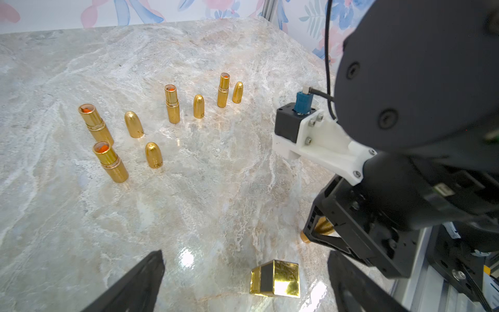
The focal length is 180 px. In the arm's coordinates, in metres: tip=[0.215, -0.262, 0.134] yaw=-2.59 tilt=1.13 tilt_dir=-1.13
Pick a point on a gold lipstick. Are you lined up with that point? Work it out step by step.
Gold lipstick: pixel (111, 164)
Going straight down, the gripper lands at: (222, 279)
Error right in the image ~ -0.135 m
Error up in the image ~ 0.097 m
Image right, in the arm's axes = (cos(yaw), sin(yaw)) = (cos(-2.59), sin(-2.59)) = (-0.852, -0.524)
Image up, in the arm's axes = (-sin(yaw), cos(yaw)) = (0.524, -0.852)
Move = error right * image right + error up * image up = -0.135 * (-0.852, -0.524) + 0.097 * (0.524, -0.852) = (0.166, -0.012) m
Target = tip + move = (0.215, -0.262) + (0.166, -0.012) = (0.381, -0.274) m
Distance to move = sqrt(0.166**2 + (-0.012)**2) = 0.166 m
Lined up (within 0.02 m)? 0.166 >= 0.02, so no
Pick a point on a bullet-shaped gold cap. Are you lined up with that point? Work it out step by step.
Bullet-shaped gold cap: pixel (134, 126)
Going straight down, the gripper lands at: (222, 279)
Error right in the image ~ -0.143 m
Error up in the image ~ 0.172 m
Image right, in the arm's axes = (cos(yaw), sin(yaw)) = (cos(-2.59), sin(-2.59)) = (-0.852, -0.524)
Image up, in the arm's axes = (-sin(yaw), cos(yaw)) = (0.524, -0.852)
Move = error right * image right + error up * image up = -0.143 * (-0.852, -0.524) + 0.172 * (0.524, -0.852) = (0.212, -0.072) m
Target = tip + move = (0.215, -0.262) + (0.212, -0.072) = (0.427, -0.334) m
Distance to move = sqrt(0.212**2 + (-0.072)**2) = 0.224 m
Lined up (within 0.02 m)? 0.224 >= 0.02, so no
